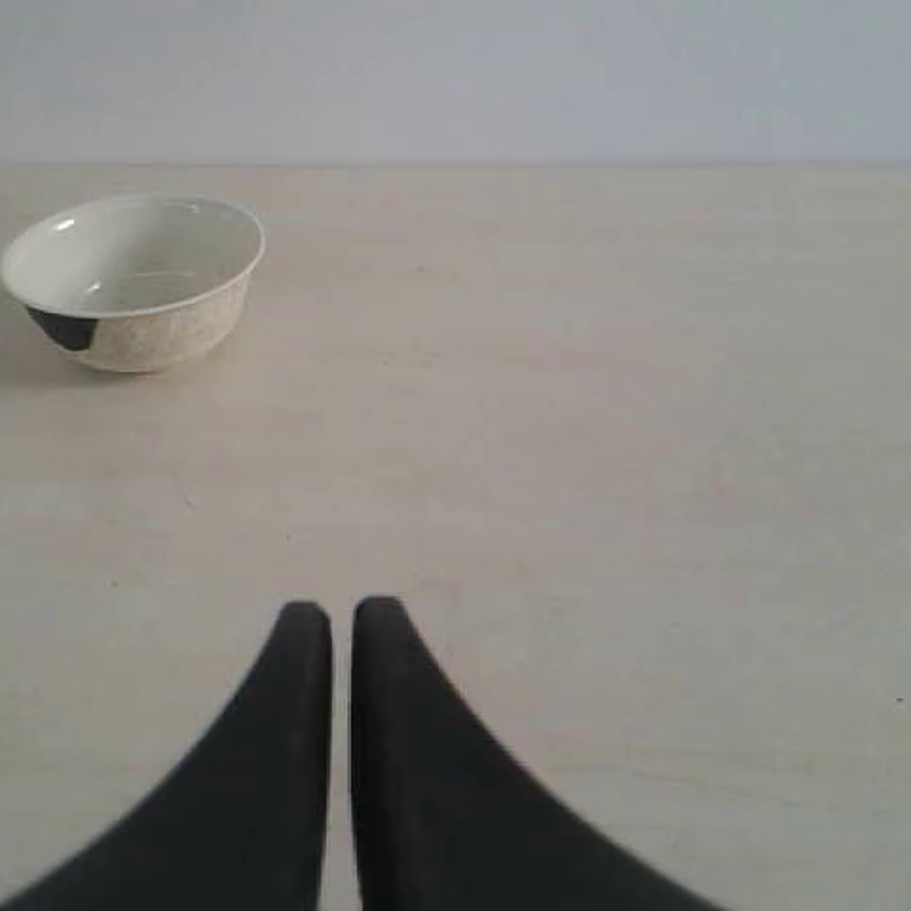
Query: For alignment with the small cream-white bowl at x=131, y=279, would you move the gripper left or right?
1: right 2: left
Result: 2
